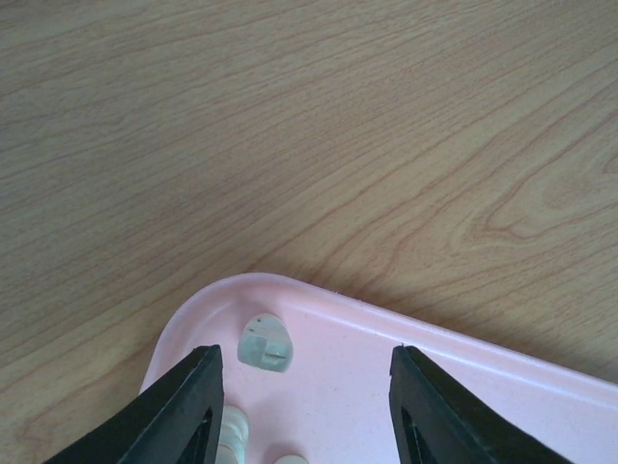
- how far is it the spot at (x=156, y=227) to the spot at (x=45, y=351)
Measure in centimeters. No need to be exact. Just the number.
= 6
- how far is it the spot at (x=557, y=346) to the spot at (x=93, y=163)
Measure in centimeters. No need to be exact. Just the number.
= 20
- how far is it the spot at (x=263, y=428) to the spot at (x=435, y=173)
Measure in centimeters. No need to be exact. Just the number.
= 12
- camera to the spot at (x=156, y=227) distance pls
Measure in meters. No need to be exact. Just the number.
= 0.14
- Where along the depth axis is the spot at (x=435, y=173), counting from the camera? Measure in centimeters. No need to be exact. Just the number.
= 16
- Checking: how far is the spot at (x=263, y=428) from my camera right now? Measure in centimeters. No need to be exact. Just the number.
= 13
